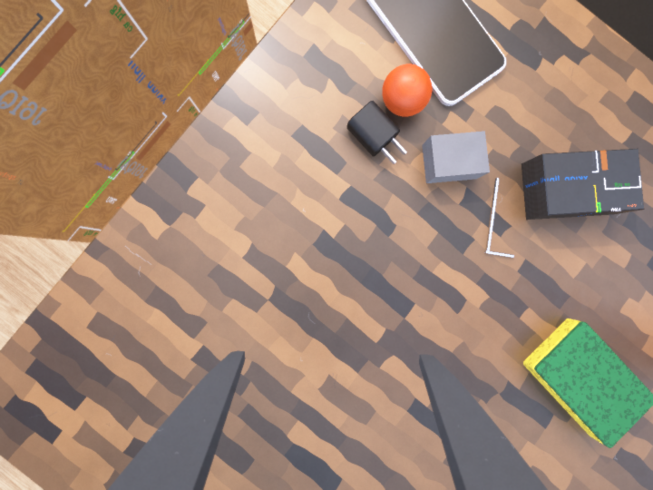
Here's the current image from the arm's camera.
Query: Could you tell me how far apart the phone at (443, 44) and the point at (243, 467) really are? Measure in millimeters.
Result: ~419 mm.
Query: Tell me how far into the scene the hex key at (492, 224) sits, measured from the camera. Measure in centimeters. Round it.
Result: ~37 cm.
